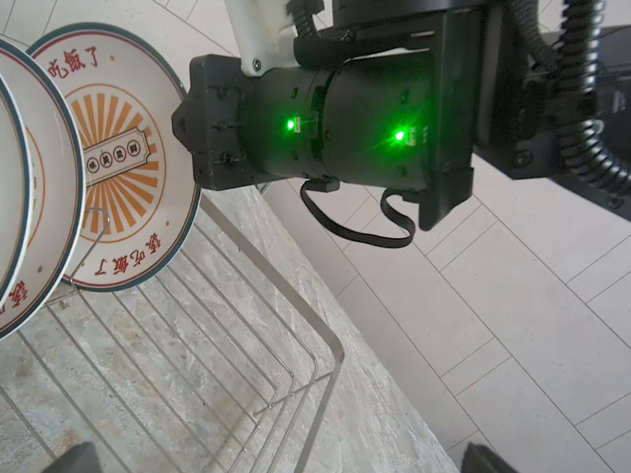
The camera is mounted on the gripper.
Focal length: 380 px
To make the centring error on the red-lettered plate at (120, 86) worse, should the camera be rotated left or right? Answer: right
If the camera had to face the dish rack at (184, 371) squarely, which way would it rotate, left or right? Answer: left
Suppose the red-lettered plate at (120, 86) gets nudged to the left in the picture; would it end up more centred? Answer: no
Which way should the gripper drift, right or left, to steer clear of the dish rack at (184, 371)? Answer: right
